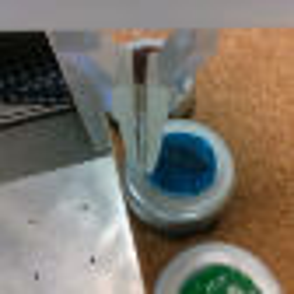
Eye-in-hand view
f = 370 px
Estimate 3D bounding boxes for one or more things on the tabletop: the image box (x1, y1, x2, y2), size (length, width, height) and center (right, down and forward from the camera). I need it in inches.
1. metal cup with blue contents: [122, 119, 234, 238]; [2.6, 2.3, 1.8]; [0.9, 0.9, 8.9] in

